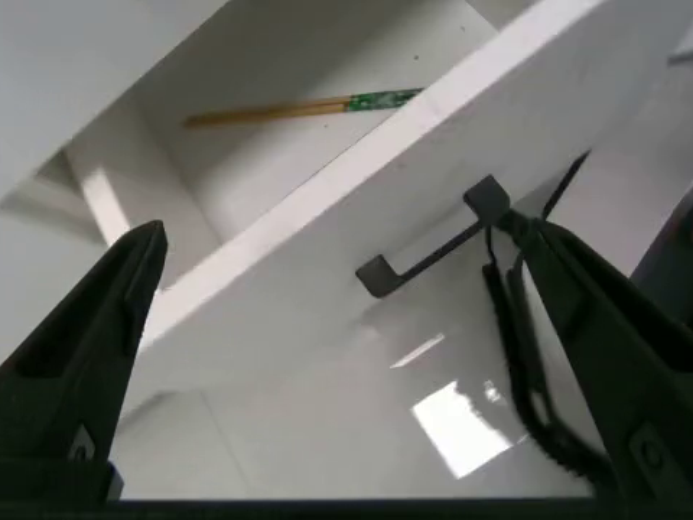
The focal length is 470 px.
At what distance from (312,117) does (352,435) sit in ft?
1.58

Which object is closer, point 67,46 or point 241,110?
point 67,46

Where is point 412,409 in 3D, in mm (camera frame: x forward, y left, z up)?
(713, -98, -227)

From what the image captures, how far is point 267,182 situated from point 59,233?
0.648ft

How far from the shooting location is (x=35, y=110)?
0.702 feet

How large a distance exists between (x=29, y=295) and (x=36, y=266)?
0.03 metres

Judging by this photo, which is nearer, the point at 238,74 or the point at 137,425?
the point at 238,74

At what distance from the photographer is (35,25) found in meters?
0.19

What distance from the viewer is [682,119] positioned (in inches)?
18.26

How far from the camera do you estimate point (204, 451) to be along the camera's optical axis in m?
0.75

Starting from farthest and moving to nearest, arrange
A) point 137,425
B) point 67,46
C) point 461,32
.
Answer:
point 137,425, point 461,32, point 67,46

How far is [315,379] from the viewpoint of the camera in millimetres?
730

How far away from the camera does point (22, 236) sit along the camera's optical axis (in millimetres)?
263

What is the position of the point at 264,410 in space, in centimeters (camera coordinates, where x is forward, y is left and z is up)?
(73.7, 13.1, -24.2)

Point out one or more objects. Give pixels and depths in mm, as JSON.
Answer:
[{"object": "chopsticks", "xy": [302, 106], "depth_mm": 442}]

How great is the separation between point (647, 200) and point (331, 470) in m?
0.55

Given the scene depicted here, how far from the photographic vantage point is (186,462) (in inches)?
29.44

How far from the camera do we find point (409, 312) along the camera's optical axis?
0.74 metres
